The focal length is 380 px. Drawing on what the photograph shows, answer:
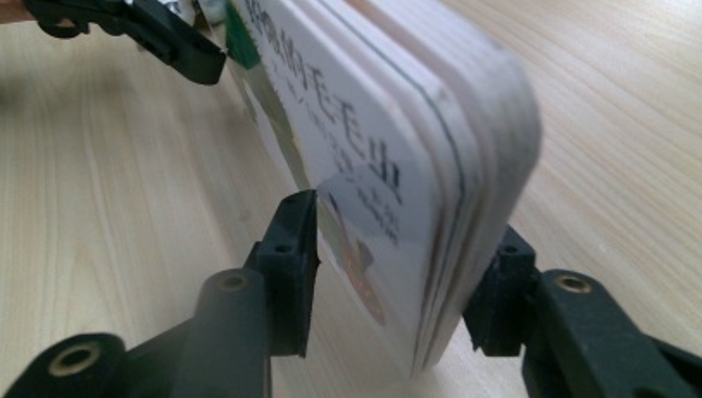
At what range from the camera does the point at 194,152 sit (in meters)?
0.214

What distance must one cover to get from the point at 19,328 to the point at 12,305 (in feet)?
0.046

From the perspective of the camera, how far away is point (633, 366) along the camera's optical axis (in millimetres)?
52

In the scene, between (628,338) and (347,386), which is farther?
(347,386)

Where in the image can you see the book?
[387,136]

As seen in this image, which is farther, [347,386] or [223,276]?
[347,386]

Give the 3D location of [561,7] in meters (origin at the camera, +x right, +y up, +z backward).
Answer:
(0.147, 0.134, -0.261)

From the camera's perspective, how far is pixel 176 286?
166 mm

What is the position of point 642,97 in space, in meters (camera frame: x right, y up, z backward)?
(0.160, 0.056, -0.207)

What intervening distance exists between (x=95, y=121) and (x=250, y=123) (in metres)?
0.107

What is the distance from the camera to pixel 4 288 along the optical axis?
0.174 m

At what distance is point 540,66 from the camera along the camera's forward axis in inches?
8.99

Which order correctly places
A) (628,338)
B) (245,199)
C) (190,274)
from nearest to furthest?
(628,338) → (190,274) → (245,199)

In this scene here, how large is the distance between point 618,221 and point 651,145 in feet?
0.175

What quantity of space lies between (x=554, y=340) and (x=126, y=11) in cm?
18.6

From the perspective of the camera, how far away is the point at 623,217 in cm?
16.6

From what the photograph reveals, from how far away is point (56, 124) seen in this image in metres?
0.240

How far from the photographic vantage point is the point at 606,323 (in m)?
0.061
